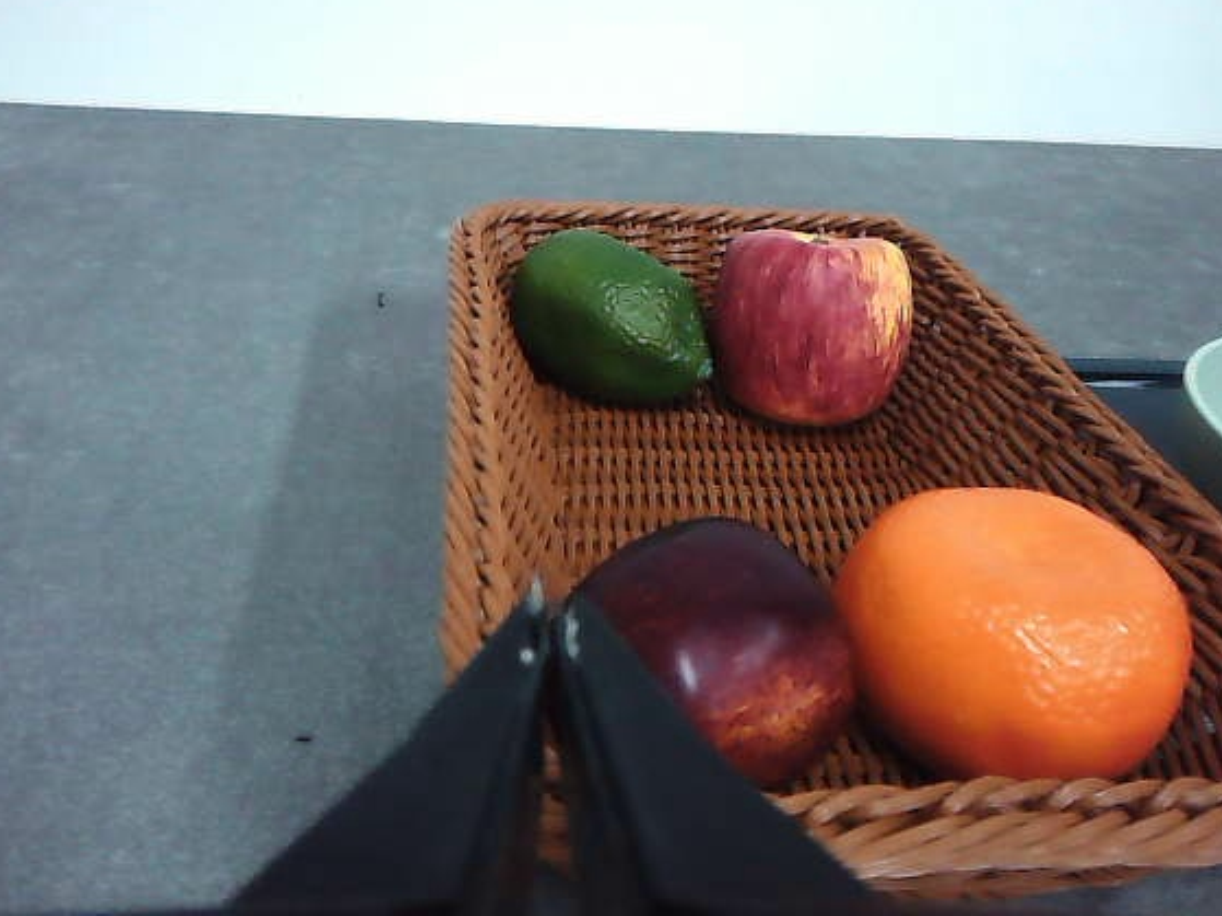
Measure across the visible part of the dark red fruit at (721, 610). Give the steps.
Real size ~ 5.6 cm
Edge pixels: (655, 534), (832, 740)
Apparent size = sqrt((832 - 655)**2 + (740 - 534)**2) = 272 px
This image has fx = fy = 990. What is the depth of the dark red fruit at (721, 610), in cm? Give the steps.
Distance = focal length * real size / apparent size = 990 * 5.6 / 272 = 20.4 cm
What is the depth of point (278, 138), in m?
0.659
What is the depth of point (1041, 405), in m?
0.316
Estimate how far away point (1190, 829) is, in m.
0.176
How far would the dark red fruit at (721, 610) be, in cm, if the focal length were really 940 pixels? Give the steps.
Distance = focal length * real size / apparent size = 940 * 5.6 / 272 = 19.4 cm
